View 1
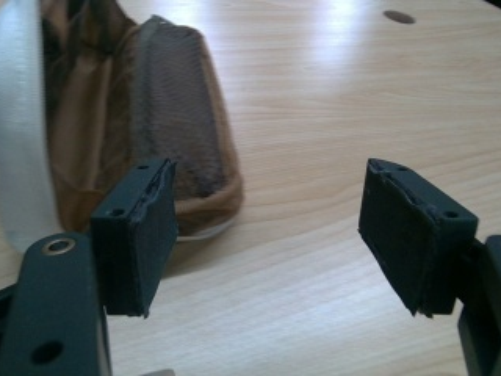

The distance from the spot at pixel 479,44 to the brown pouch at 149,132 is 510mm.
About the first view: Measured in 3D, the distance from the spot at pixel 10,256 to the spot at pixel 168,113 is 114mm.
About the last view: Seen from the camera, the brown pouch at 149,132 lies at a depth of 182mm.
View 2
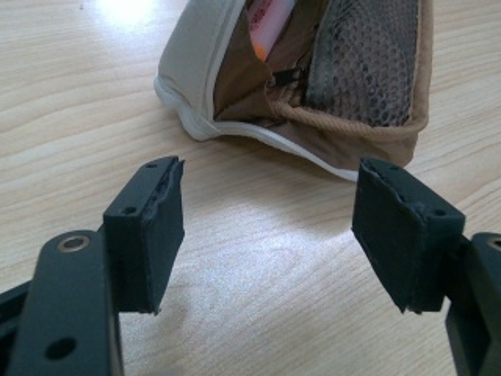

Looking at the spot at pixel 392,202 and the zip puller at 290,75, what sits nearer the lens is the spot at pixel 392,202.
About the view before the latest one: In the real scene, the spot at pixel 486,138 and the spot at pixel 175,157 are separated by 297mm, point to point.
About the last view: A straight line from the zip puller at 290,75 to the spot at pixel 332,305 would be 94mm long.
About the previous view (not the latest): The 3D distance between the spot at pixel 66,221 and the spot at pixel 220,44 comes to 284mm.
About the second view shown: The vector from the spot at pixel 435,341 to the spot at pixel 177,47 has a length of 153mm.
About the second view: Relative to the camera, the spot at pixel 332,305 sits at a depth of 132mm.
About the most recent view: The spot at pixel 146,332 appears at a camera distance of 117mm.
